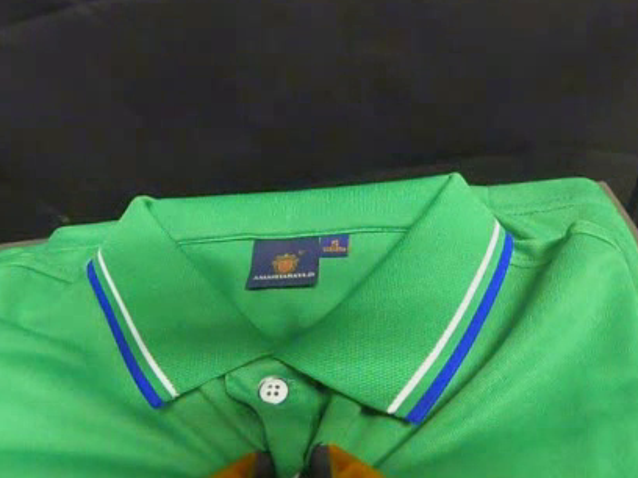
> How far do you reckon the spot at pixel (252, 305) is from the spot at pixel (332, 224)?
Options: 5.4 centimeters | 39.5 centimeters | 10.5 centimeters | 20.4 centimeters
5.4 centimeters
> I'd like to know which is nearer the camera: the spot at pixel (596, 74) or the spot at pixel (332, 224).
Options: the spot at pixel (596, 74) | the spot at pixel (332, 224)
the spot at pixel (332, 224)
> The spot at pixel (555, 464) is how far from the camera?
Options: 12.2 centimeters | 19.9 centimeters | 32.4 centimeters
12.2 centimeters
